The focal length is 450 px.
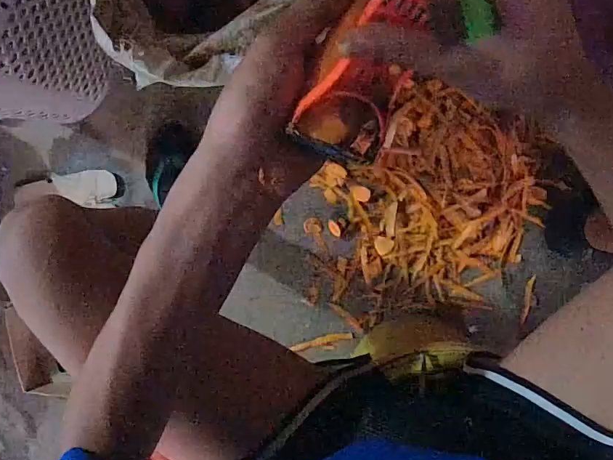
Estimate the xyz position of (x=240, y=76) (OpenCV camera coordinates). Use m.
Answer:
(-0.035, -0.080, 0.223)

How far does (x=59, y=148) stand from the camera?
87.1 centimetres

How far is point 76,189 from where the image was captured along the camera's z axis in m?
0.866

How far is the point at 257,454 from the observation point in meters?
0.348

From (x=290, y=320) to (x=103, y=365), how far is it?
1.875 feet

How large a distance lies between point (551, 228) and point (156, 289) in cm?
70.0

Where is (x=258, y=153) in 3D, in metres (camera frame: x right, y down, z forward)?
(-0.025, -0.041, 0.235)

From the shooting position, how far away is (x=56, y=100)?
2.296ft

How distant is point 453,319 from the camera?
0.756m

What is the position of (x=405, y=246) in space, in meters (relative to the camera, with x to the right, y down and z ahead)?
(0.168, 0.027, 0.757)

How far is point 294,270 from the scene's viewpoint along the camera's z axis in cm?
80.2

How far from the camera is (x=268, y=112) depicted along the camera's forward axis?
0.742 ft

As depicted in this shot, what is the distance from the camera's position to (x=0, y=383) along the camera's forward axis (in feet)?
3.103

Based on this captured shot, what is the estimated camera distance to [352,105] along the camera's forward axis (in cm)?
23.2
